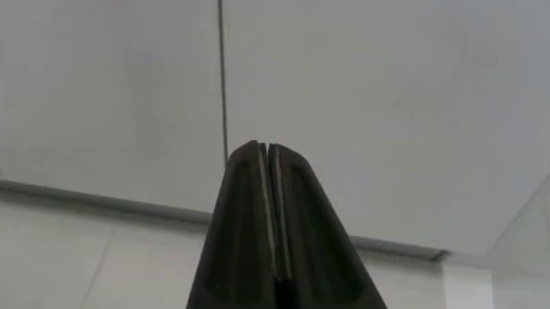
Which one is more distant from the lens: pixel (184, 89) or pixel (49, 285)?
Answer: pixel (49, 285)
Which one is more distant from the lens: pixel (258, 115) or pixel (391, 19)?
Answer: pixel (258, 115)
Could you check which is nearer to the camera, pixel (186, 32) or pixel (451, 200)?
Answer: pixel (186, 32)
